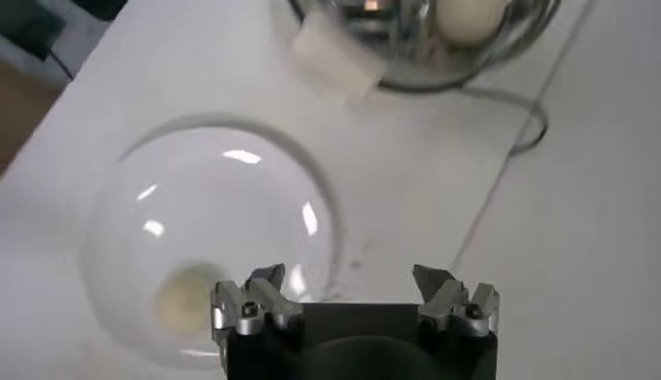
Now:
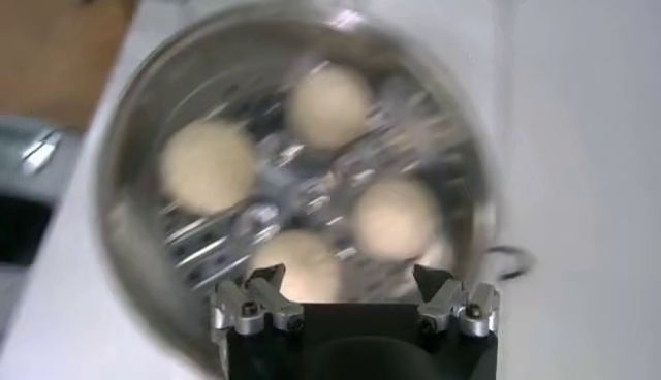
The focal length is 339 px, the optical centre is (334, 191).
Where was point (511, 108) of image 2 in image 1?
[590, 23]
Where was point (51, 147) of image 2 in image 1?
out of view
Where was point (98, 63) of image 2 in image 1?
out of view
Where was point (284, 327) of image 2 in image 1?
on the gripper
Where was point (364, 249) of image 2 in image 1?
[437, 19]
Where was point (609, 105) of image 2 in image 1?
out of view
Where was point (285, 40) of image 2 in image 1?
out of view
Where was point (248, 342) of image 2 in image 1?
on the gripper
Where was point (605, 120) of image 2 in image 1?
out of view
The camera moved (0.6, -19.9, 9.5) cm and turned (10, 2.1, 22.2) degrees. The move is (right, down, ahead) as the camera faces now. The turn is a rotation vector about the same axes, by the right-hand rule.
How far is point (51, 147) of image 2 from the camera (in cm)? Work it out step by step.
Same point in image 1: out of view, so can't triangulate
Depth ≈ 85.6 cm
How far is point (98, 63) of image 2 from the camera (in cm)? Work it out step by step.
Same point in image 1: out of view, so can't triangulate
Depth ≈ 117.1 cm
